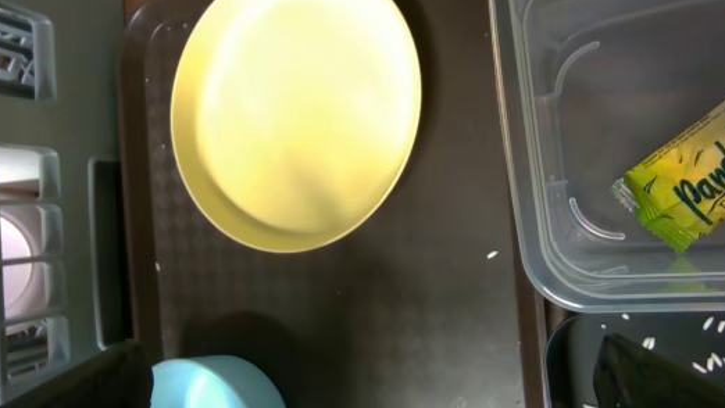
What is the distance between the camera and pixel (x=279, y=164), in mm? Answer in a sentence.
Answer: The camera is separated from pixel (x=279, y=164) by 306 millimeters.
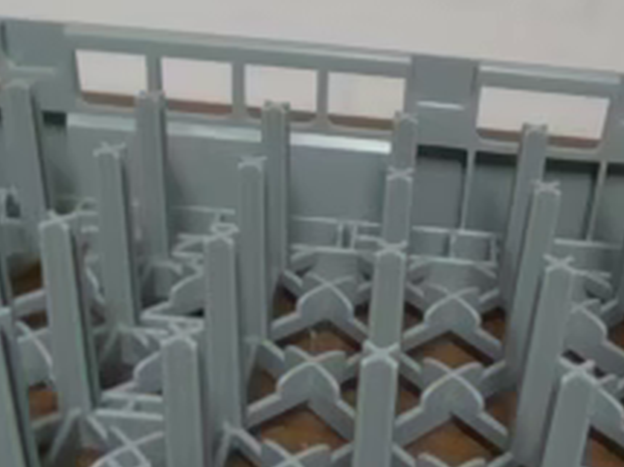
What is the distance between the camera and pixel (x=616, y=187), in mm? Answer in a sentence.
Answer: The camera is separated from pixel (x=616, y=187) by 435 millimeters.
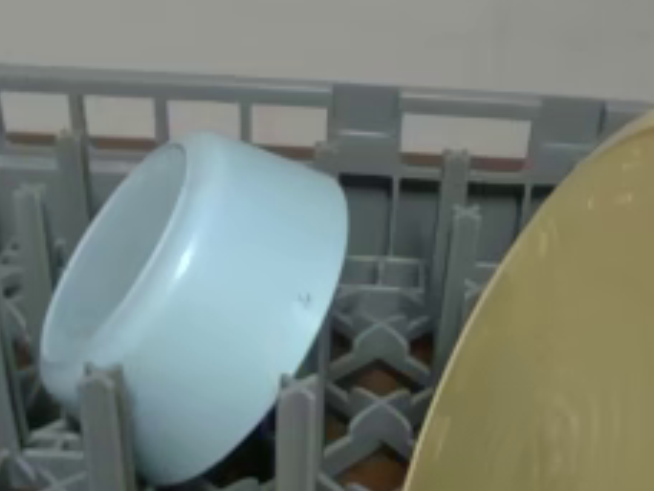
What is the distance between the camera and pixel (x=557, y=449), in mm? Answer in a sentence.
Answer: The camera is separated from pixel (x=557, y=449) by 187 millimeters.
